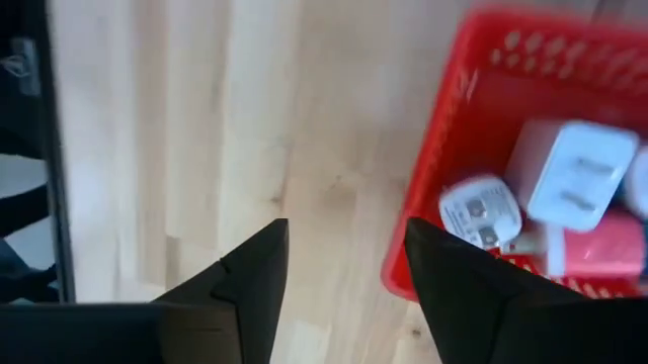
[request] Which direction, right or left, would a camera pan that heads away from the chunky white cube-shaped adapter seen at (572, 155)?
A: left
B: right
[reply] A
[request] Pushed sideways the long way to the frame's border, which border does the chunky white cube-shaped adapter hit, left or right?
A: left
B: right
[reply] A
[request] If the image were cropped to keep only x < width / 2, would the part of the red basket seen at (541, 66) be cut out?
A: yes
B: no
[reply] A
